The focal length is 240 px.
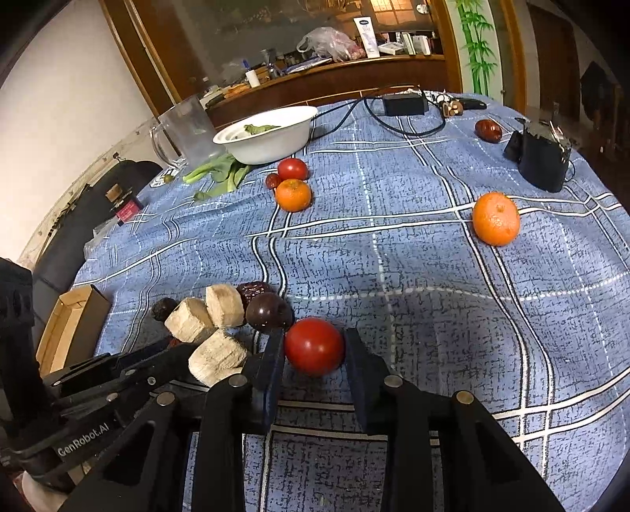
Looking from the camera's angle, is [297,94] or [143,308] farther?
[297,94]

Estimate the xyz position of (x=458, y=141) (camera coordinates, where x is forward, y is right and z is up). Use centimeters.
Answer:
(22.1, 17.7, 15.7)

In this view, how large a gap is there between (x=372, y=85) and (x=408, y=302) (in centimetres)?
79.8

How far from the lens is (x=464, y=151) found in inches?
8.03

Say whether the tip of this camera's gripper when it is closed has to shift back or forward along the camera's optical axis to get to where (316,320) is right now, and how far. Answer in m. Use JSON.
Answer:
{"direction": "back", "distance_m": 0.018}

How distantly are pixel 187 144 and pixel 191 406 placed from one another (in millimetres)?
424

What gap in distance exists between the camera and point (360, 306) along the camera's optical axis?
0.436 feet

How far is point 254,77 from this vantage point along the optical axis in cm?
70.8

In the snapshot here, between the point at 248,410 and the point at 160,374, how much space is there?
0.080m

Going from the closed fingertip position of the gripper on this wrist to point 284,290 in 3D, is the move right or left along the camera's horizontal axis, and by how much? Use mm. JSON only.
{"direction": "left", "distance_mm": 19}

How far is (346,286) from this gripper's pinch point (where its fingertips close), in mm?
36

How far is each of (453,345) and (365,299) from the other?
0.180 ft

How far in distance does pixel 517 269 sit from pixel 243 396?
0.165 metres

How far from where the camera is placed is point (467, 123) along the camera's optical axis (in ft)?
0.816

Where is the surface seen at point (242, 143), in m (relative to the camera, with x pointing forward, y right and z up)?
(0.258, -0.084, 0.157)

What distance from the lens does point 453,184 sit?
0.537 ft

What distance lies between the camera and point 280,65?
720 millimetres

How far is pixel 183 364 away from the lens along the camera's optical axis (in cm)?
12.7

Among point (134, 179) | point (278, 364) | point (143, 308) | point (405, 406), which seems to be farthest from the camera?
point (134, 179)

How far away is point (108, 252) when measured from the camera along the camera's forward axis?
1.039 feet

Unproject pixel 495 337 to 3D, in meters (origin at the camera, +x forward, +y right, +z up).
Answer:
(0.088, 0.088, -0.031)

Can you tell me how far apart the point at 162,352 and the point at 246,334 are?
0.056 metres

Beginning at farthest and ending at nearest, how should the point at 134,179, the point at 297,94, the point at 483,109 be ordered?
the point at 134,179 → the point at 297,94 → the point at 483,109

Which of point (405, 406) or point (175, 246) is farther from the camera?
point (175, 246)

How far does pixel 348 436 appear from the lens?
0.306 feet

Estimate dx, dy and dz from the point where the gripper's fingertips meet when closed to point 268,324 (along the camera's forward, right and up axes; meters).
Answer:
(0.002, -0.025, 0.007)

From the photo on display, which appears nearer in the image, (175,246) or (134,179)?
(175,246)
